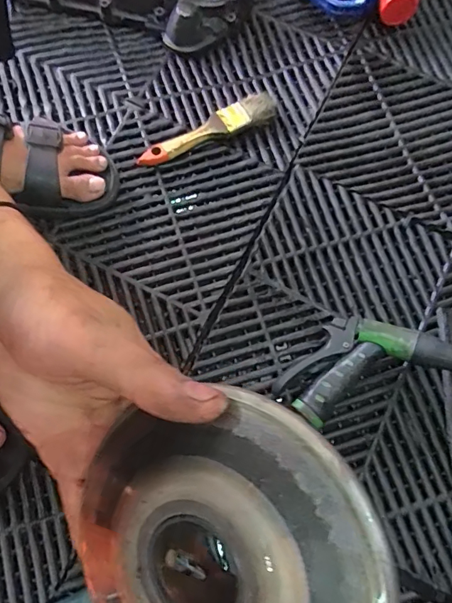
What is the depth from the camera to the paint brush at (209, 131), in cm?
56.3
